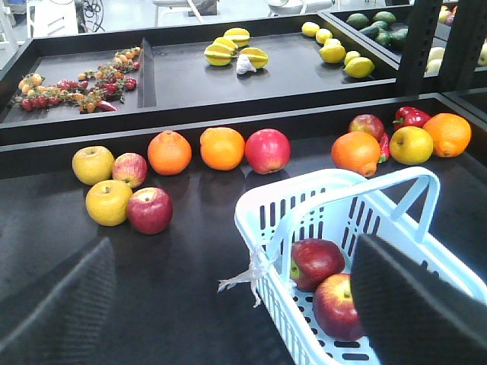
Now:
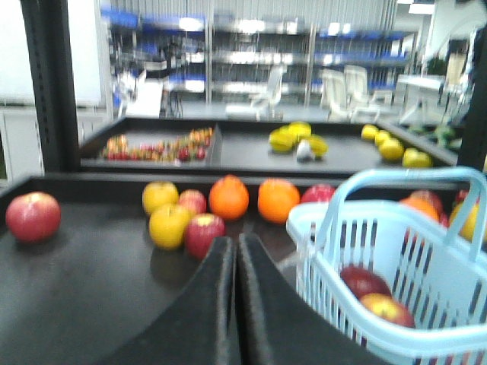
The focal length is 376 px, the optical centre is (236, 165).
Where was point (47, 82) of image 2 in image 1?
out of view
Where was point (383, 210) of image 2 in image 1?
[329, 176]
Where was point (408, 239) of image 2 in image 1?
[356, 204]
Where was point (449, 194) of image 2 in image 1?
[389, 110]
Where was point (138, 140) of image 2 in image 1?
[55, 71]
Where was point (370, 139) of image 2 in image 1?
[311, 35]
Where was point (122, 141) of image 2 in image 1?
[37, 79]
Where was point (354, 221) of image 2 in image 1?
[303, 194]
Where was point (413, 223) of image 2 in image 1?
[360, 189]
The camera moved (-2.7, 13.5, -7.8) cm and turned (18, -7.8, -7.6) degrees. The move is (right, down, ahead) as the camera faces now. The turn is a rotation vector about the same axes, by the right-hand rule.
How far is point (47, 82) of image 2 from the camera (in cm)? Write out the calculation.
Match in image 1: out of view, so can't triangulate
Estimated depth ≈ 86.7 cm
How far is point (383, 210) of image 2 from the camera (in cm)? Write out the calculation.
Match in image 1: (329, 176)
Lens distortion: small
Corrected for the turn = (329, 176) rotated by (-18, 7.8, 7.6) degrees = (383, 321)
Shift in y = 321 − 210 = 111 px
Pixels from centre = 321 − 165 = 156 px
Depth = (focal length × move down − pixels from centre × move ahead) ÷ shift = (376 × 13.5 − 156 × (-7.8)) ÷ 111 = (5076 − (-1216.8)) ÷ 111 = 6292.8 ÷ 111 = 56.7 cm
